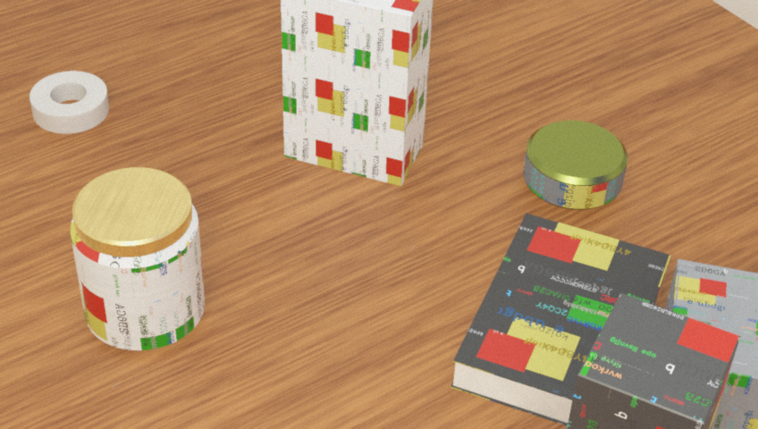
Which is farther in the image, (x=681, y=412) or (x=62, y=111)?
(x=62, y=111)

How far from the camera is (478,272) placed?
102.3 centimetres

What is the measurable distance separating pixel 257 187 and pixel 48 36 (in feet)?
1.00

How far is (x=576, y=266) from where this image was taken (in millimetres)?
990

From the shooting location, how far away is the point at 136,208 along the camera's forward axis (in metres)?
0.90

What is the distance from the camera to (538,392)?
2.965ft

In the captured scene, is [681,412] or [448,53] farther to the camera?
[448,53]

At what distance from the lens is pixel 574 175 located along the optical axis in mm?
1061

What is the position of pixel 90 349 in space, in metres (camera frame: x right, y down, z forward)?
(-0.211, 0.099, 0.950)

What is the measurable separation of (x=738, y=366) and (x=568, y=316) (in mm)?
140

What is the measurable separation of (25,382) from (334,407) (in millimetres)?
222

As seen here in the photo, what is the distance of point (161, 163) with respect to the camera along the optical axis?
1110 millimetres

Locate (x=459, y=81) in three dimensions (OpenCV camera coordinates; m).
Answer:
(0.076, -0.124, 1.212)

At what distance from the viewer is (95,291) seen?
914 millimetres

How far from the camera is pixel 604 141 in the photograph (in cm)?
109.5

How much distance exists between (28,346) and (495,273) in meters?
0.36

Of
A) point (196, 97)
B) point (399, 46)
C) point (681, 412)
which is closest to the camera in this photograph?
point (681, 412)

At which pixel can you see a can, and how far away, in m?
(575, 164), 1.071 m
